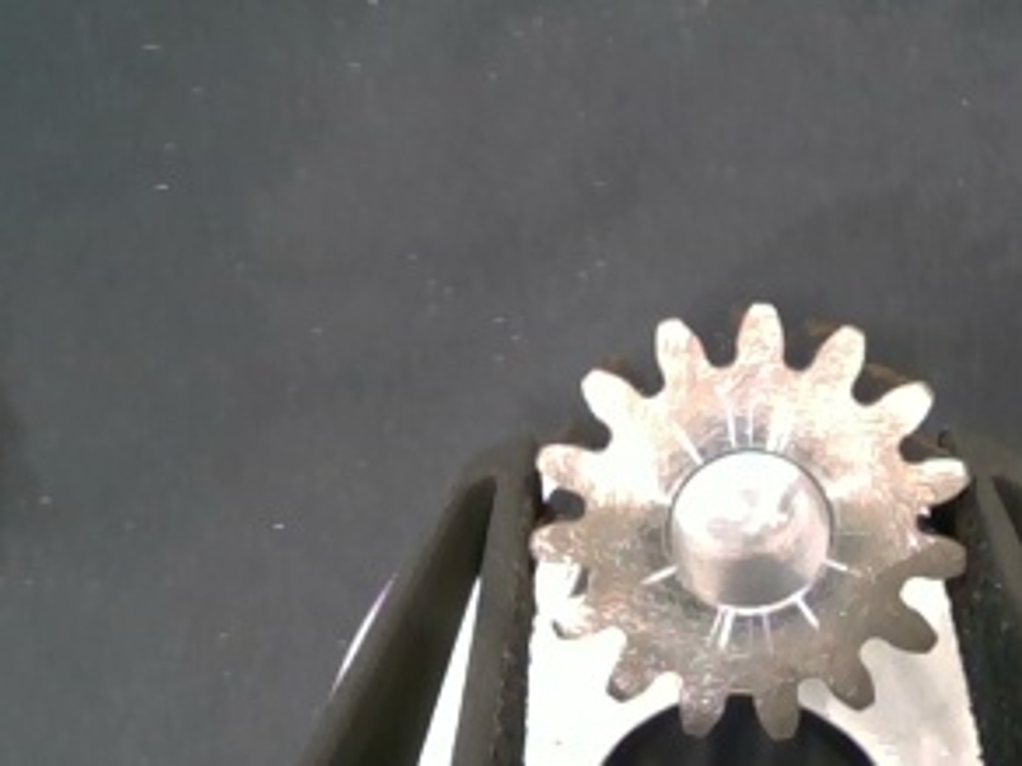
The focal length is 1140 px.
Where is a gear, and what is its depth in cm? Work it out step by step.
Pixel: (747, 547)
Opposite edges: (736, 693), (767, 306)
Span in the image = sqrt((767 - 736)**2 + (693 - 306)**2) = 388 px
Actual span ~ 3.8 cm
Depth = focal length * actual span / span in the image = 1140 * 3.8 / 388 = 11.2 cm
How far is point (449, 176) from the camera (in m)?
0.180
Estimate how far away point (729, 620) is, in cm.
11.1
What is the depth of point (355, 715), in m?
0.085
